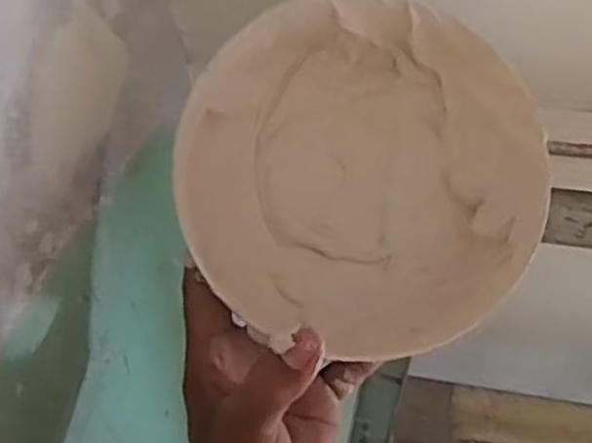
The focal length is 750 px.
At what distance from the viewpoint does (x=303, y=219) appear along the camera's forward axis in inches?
15.89

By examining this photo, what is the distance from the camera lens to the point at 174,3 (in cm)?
46.7

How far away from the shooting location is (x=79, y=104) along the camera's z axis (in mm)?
364

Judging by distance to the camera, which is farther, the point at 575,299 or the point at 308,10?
the point at 575,299

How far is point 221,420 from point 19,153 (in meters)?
0.148

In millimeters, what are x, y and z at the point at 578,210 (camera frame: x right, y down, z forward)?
(165, -6, 440)

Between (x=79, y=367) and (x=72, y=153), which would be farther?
(x=79, y=367)

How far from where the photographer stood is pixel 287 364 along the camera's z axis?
32.4cm

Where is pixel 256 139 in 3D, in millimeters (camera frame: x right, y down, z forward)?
(-21, -44, 403)

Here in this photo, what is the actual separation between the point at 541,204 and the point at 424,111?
0.087m

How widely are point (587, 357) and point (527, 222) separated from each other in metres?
0.452

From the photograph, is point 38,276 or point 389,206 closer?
point 38,276

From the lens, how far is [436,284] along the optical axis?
1.314 ft

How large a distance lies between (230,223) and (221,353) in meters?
0.066

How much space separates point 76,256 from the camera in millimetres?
384

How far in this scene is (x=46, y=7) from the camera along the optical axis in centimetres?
32.0

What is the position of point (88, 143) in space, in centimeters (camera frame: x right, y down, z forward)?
(-10.4, -3.9, 38.0)

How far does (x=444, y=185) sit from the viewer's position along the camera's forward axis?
416 millimetres

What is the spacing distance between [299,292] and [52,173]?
135 millimetres

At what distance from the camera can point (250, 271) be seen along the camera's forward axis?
0.381 m

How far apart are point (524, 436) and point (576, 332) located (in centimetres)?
15.2

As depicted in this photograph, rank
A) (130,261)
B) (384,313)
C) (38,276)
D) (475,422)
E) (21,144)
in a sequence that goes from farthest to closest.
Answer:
(475,422) > (130,261) > (384,313) > (38,276) > (21,144)

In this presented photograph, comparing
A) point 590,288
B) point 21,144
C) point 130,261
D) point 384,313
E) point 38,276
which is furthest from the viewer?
point 590,288
